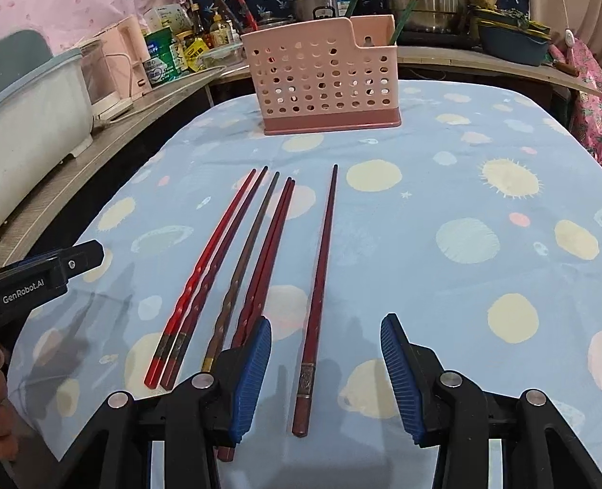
depth from camera for point (165, 244)
(Unit: meters) Number only. 0.261
I want the one farther from the camera, point (91, 306) or point (349, 149). point (349, 149)
what is distance of point (477, 56) to the camera
(Unit: meters) Number only. 0.583
depth from camera for point (408, 91)
(Unit: meters) Number only. 0.443
